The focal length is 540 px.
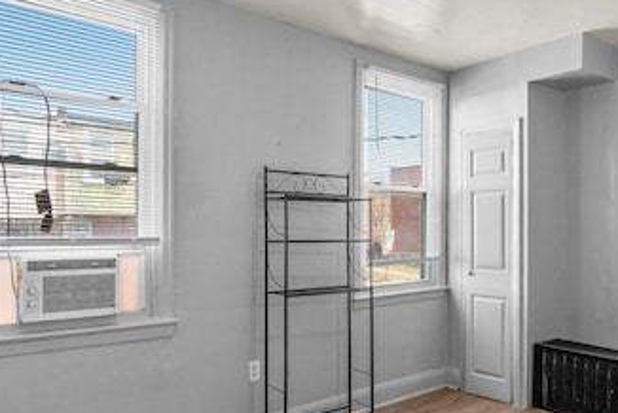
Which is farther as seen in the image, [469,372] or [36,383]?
[469,372]

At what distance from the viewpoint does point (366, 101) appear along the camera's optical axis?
3.88 meters

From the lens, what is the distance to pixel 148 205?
117 inches

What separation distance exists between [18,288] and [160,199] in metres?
0.75

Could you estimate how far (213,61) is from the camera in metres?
3.18

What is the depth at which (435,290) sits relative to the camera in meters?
4.14

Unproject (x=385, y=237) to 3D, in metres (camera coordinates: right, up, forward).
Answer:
(0.59, -0.24, 4.00)

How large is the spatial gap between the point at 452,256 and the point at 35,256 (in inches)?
112

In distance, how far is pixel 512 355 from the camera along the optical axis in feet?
12.2

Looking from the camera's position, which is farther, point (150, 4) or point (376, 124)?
point (376, 124)

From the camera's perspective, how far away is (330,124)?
364 cm

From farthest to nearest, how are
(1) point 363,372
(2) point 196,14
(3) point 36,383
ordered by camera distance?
(1) point 363,372 → (2) point 196,14 → (3) point 36,383

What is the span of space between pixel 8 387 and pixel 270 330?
1.31 m

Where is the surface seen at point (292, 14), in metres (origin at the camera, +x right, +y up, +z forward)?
(-0.07, 1.14, 3.33)

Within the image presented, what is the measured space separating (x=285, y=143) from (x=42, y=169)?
4.30ft

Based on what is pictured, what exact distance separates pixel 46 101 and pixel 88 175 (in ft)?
1.22

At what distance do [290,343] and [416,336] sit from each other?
44.7 inches

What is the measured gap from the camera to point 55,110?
108 inches

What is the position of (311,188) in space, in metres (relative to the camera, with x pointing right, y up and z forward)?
(0.04, 0.11, 3.54)

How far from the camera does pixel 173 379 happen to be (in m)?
2.98

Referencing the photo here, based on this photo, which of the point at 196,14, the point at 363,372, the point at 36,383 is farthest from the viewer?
the point at 363,372

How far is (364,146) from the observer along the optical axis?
384 centimetres

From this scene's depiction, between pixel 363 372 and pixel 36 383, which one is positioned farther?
pixel 363 372
